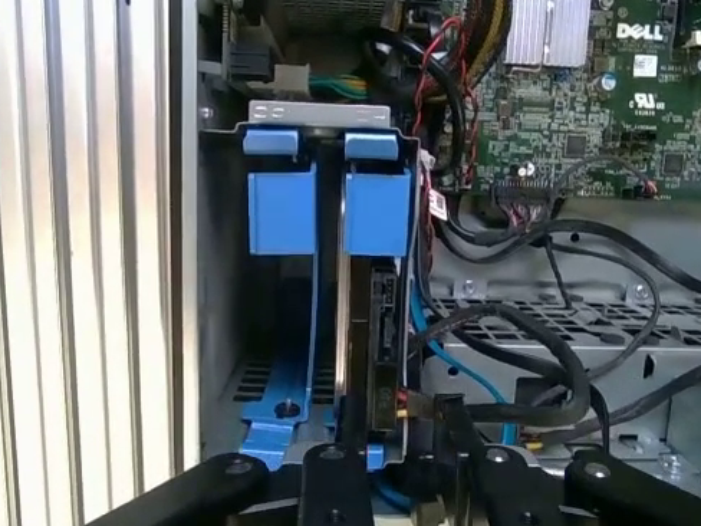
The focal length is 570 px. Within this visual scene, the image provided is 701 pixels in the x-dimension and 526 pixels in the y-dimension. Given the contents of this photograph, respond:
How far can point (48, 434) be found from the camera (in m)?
0.352

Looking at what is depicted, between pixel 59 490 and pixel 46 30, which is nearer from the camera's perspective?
pixel 46 30

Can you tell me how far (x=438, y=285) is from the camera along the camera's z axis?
13.23 inches

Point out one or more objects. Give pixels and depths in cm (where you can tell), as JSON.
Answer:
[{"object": "black connector", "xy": [433, 418]}, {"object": "perforated metal cage", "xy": [573, 326], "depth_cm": 28.4}]

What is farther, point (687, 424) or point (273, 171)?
point (687, 424)

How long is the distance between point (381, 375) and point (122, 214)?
21.2 centimetres

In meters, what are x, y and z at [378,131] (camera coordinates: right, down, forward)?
(0.009, -0.042, 0.179)

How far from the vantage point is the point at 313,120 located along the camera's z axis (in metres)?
0.177

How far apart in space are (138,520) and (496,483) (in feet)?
0.193

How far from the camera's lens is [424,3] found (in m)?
0.293

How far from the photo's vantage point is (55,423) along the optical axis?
13.83 inches

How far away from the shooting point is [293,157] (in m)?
0.181

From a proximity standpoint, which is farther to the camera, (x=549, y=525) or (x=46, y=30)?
(x=46, y=30)

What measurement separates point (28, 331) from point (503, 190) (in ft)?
0.958

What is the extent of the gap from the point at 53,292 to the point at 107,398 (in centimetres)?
7.2

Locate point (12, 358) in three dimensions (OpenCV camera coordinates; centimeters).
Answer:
(-20.4, 5.8, 34.4)

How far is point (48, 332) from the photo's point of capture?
0.343 metres

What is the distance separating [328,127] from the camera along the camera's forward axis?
0.584 feet
